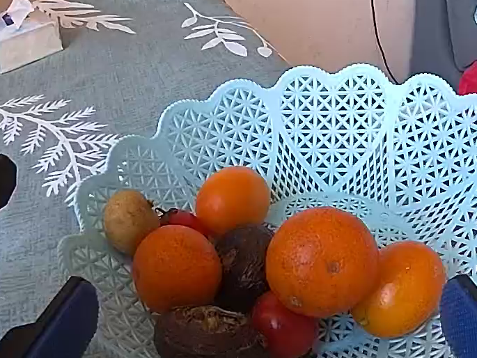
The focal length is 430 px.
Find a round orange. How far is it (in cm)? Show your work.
Location: (322, 259)
Edges: (280, 299), (363, 223)
Apparent size = √((363 - 280)² + (299 - 223)²) = 113 px
Actual size ≈ 3.8 cm
Distance from the camera = focal length · actual size / apparent size = 430 · 3.8 / 113 = 14.5 cm
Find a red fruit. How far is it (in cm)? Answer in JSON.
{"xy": [290, 335], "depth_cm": 15.0}
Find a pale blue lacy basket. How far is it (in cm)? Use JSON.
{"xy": [418, 159], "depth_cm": 23.2}
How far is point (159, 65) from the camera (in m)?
0.42
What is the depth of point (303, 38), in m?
1.49
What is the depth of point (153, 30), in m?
0.51
